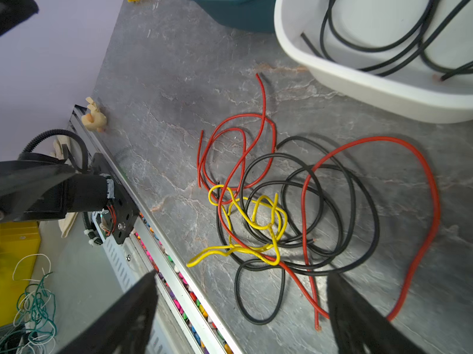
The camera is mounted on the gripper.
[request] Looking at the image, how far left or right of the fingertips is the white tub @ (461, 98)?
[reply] Right by 9.9 centimetres.
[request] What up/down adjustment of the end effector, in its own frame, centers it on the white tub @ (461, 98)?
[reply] Up by 7.4 centimetres.
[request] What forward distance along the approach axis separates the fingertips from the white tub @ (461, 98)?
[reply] 2.9 centimetres.
